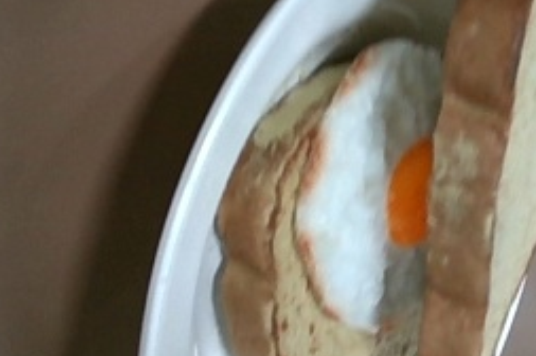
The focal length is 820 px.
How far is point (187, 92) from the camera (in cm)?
21.8
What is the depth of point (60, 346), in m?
0.202
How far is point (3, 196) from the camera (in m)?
0.179
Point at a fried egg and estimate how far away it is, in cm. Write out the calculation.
Position in the image: (407, 196)
Edges: (352, 326), (378, 43)
Apparent span = sqrt((378 - 352)^2 + (326 - 43)^2) = 284 px
True span ≈ 8.6 cm
Depth = focal length * true span / apparent span = 820 * 8.6 / 284 = 24.8 cm
